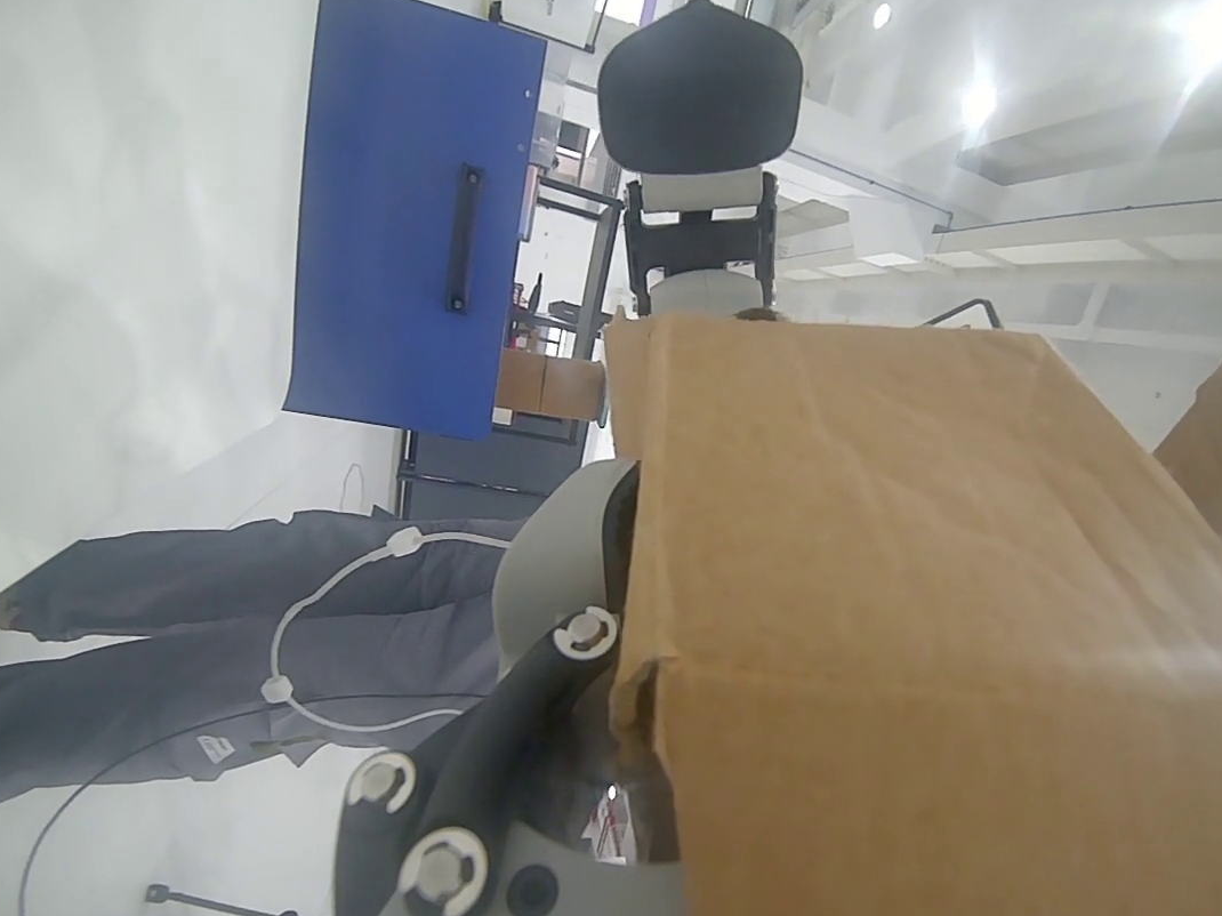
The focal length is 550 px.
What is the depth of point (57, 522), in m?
0.228
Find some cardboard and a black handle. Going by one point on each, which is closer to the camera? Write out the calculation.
Cardboard: at (563, 387), depth ≈ 77.1 cm
Black handle: at (472, 177), depth ≈ 52.3 cm
Depths: 52.3 < 77.1
Answer: black handle
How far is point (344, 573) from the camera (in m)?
0.913
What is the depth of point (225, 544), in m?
0.930
